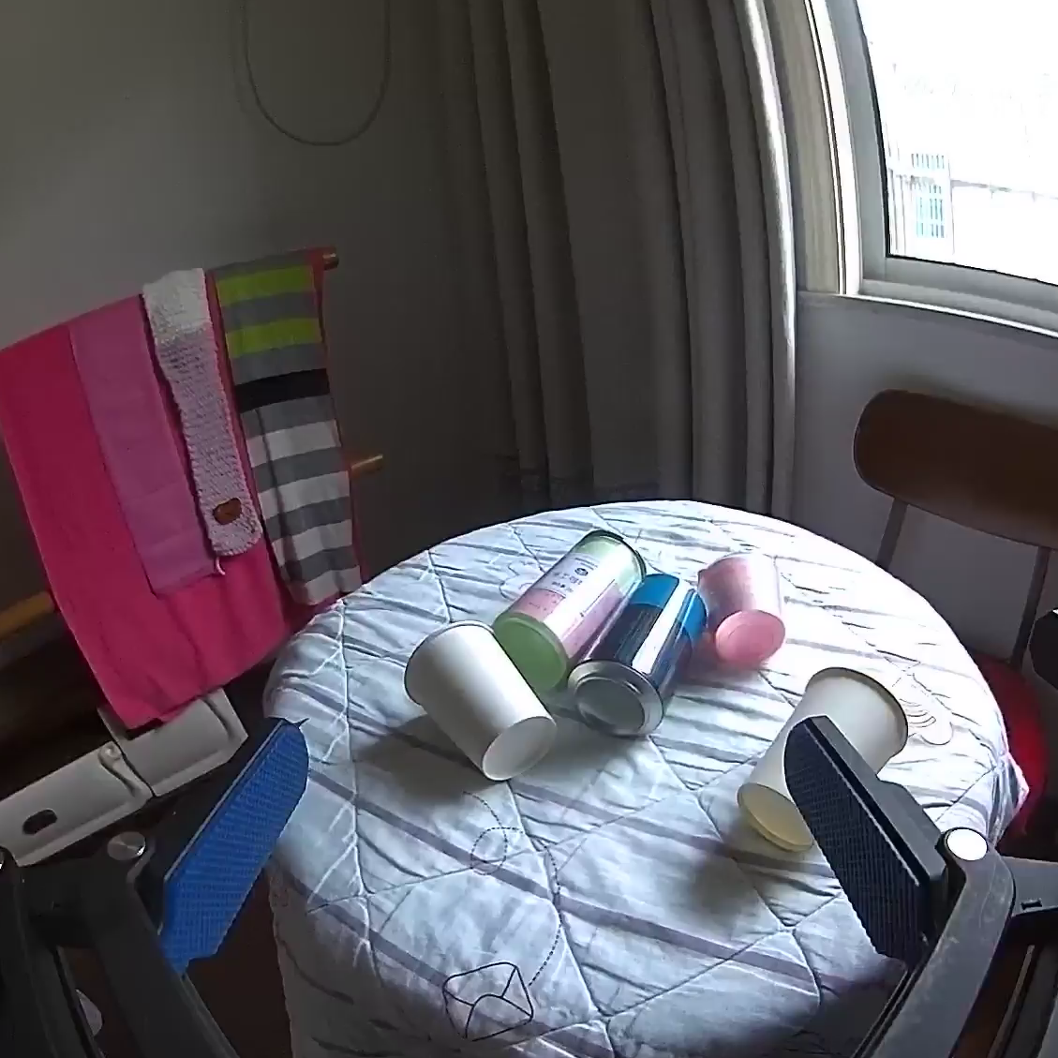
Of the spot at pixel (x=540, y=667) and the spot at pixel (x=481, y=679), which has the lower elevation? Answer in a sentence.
It's the spot at pixel (x=540, y=667).
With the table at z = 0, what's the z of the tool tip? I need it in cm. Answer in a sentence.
The drop is 18.9 centimetres.
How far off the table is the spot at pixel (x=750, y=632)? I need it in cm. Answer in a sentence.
Its height is 3.0 centimetres.
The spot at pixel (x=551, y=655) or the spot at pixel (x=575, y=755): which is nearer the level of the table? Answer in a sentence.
The spot at pixel (x=575, y=755) is lower.
